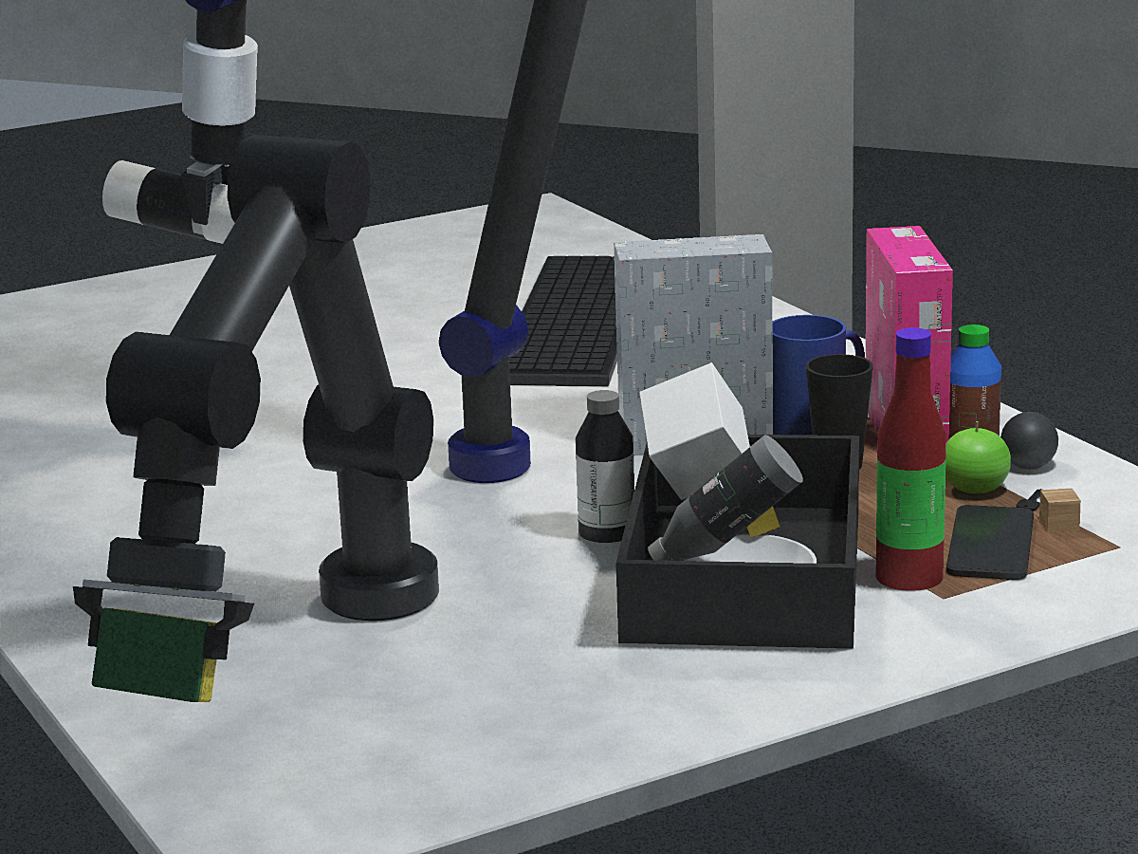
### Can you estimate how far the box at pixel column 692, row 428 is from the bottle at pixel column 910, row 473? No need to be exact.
0.2 m.

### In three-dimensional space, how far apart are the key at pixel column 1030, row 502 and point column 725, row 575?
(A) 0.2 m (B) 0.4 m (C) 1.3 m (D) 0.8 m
B

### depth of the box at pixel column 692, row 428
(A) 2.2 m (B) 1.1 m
A

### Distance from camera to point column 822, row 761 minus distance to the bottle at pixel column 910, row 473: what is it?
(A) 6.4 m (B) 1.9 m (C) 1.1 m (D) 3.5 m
C

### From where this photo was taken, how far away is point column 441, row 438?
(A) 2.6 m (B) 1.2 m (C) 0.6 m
A

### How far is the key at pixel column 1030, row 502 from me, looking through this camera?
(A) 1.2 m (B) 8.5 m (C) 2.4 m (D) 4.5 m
C

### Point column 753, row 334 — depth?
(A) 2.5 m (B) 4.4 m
A

